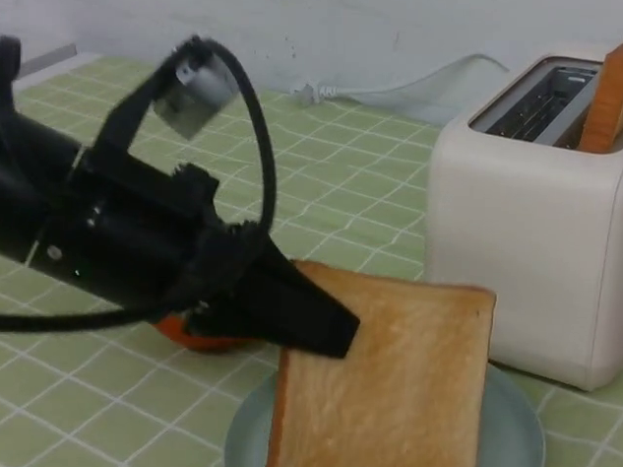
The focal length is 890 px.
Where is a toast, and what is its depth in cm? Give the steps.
Position in the image: (379, 409)
Edges: (275, 384), (479, 411)
Size in pixels = √((479 − 275)² + (411 − 384)²) = 206 px
Actual size ≈ 10.6 cm
Distance = focal length × actual size / size in pixels = 890 × 10.6 / 206 = 45.8 cm
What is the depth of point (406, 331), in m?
0.446
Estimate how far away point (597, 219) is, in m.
0.490
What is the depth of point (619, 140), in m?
0.522
